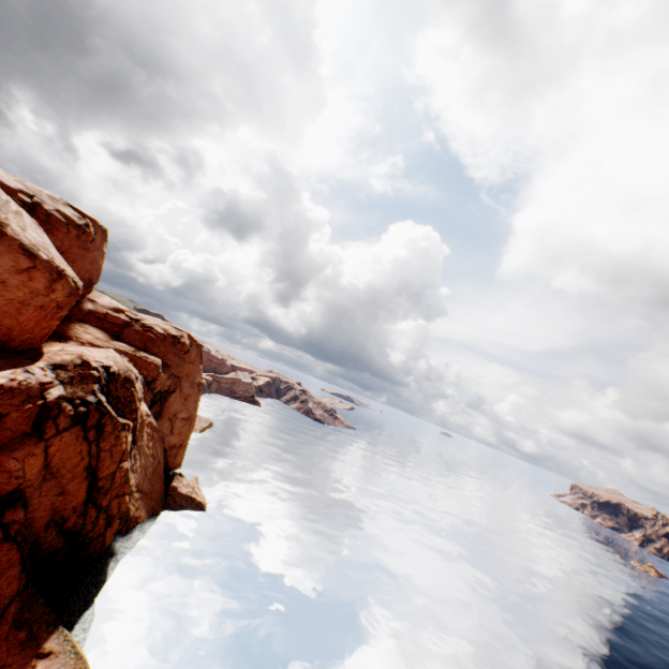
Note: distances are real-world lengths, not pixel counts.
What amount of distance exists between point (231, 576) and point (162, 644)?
965 centimetres

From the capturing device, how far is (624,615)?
60.4 meters

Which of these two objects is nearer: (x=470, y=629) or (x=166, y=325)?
(x=470, y=629)

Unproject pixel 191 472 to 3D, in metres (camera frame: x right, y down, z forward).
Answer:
(-21.70, 20.95, 52.10)

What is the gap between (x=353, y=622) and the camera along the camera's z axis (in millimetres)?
33390

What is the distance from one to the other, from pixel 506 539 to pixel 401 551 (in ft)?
136

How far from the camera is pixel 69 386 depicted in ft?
85.2

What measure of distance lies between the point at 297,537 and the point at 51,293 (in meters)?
39.0

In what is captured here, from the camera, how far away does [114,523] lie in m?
29.9

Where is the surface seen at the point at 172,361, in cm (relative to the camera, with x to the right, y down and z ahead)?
(-2267, 388, 4789)

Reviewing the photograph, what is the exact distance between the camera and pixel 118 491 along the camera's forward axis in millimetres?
29800

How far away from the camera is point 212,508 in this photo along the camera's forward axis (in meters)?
44.2

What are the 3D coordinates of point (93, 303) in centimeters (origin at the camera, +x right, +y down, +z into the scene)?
(-3020, -378, 4301)

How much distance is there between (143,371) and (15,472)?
867 inches

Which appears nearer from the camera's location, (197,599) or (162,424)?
(197,599)

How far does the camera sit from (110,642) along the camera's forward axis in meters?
22.9

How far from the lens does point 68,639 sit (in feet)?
68.7

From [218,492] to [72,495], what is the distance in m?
25.7

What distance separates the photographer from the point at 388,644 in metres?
32.2

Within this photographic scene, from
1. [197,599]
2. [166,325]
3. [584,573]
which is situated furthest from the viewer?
[584,573]

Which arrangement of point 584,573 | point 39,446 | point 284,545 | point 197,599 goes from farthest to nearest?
point 584,573
point 284,545
point 197,599
point 39,446

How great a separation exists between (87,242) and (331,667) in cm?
4551

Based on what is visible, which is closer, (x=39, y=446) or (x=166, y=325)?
(x=39, y=446)
